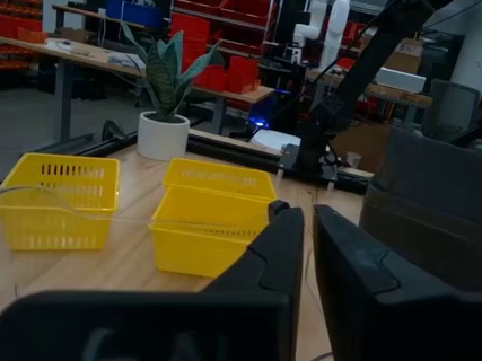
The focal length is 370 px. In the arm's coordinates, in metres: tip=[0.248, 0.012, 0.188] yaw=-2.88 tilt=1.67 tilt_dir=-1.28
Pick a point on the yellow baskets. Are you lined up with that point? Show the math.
Yellow baskets: at (203, 220)
Where the gripper would land if lowered vertically: below the image
Gap right in the image ≈ -0.077 m
Gap up in the image ≈ 0.364 m
Image right, in the arm's axes = (cos(yaw), sin(yaw)) = (cos(-2.88), sin(-2.88)) = (-0.966, -0.259)
Image up, in the arm's axes = (-sin(yaw), cos(yaw)) = (0.259, -0.966)
Move = gap right * image right + gap up * image up = -0.077 * (-0.966, -0.259) + 0.364 * (0.259, -0.966) = (0.169, -0.332) m
New position = tip + move = (0.248, 0.012) + (0.169, -0.332) = (0.417, -0.320) m
Length of the move = sqrt(0.169^2 + (-0.332)^2) = 0.373 m
Lined up (within 0.02 m)? 0.373 >= 0.02, so no
